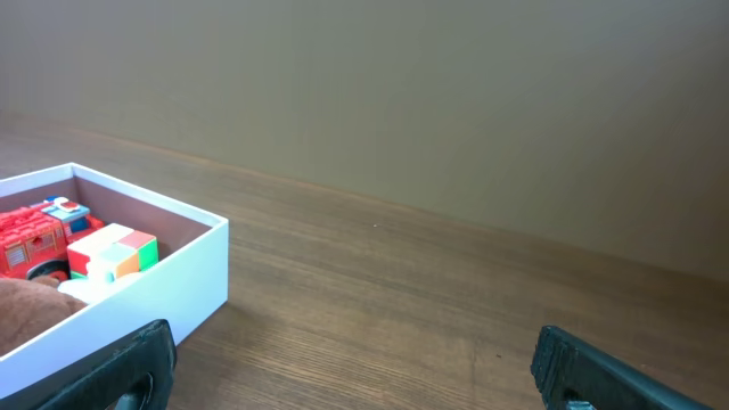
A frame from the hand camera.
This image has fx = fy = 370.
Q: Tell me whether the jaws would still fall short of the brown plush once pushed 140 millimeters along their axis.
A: no
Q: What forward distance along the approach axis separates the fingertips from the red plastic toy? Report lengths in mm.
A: 196
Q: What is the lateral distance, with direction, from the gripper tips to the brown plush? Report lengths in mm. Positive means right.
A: -199
